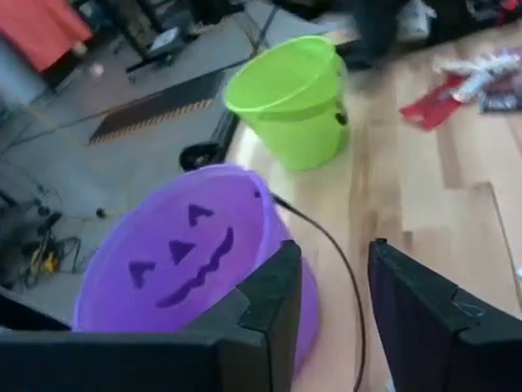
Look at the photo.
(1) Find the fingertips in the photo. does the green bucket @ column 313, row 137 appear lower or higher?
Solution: higher
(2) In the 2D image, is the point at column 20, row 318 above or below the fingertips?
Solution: below
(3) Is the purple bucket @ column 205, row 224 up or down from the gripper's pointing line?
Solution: down
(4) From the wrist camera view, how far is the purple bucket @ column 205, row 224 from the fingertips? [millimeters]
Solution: 278 mm
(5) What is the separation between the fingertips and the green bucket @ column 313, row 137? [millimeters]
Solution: 339 mm
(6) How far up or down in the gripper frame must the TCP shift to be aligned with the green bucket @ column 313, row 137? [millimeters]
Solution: down 32 mm
